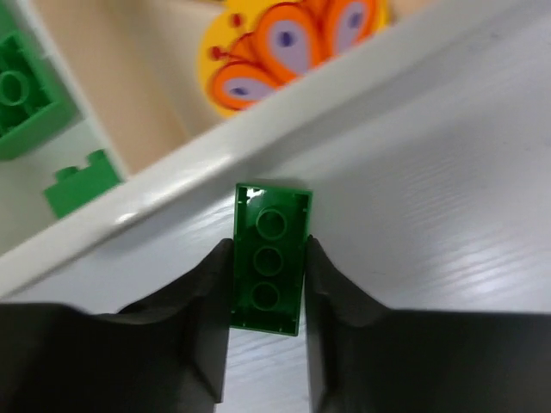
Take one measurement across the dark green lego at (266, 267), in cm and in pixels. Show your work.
True size ≈ 5.9 cm
Edge pixels: (260, 330), (274, 187)
Size in pixels = √((274 - 260)² + (330 - 187)²) = 144 px
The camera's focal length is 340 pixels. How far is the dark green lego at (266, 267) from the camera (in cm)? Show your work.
Depth = focal length × true size / size in pixels = 340 × 5.9 / 144 = 13.9 cm
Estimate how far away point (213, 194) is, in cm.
15.2
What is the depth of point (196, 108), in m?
0.142
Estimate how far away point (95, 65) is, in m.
0.095
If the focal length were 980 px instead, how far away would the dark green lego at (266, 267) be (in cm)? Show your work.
Depth = focal length × true size / size in pixels = 980 × 5.9 / 144 = 40.2 cm
